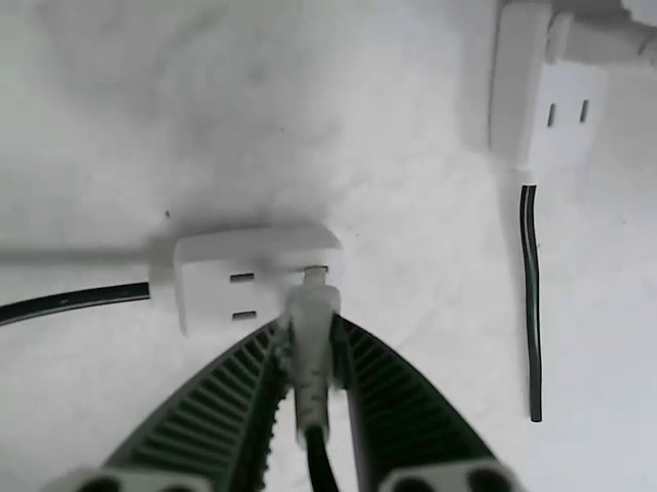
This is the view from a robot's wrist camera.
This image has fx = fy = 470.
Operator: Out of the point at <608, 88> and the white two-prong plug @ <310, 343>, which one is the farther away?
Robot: The point at <608, 88>.
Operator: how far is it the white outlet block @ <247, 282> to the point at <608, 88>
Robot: Approximately 13.2 cm.
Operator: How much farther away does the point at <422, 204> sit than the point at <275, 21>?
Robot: Approximately 3.7 cm.
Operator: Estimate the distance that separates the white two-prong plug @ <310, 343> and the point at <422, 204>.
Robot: Approximately 7.2 cm.
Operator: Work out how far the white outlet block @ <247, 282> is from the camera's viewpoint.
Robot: Approximately 15.1 cm.
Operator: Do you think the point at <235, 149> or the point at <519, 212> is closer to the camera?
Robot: The point at <235, 149>.
